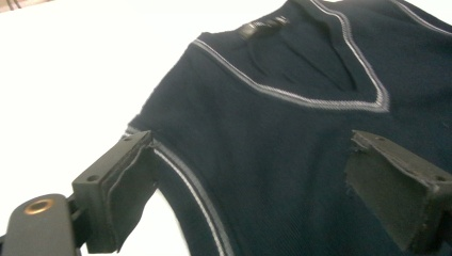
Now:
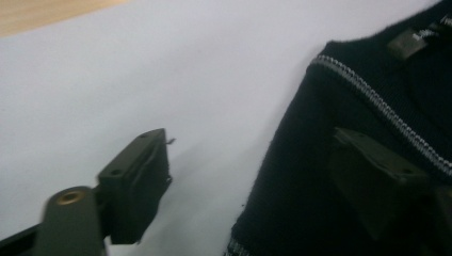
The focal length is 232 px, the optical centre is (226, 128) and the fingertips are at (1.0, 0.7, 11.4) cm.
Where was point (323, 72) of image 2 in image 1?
[195, 48]
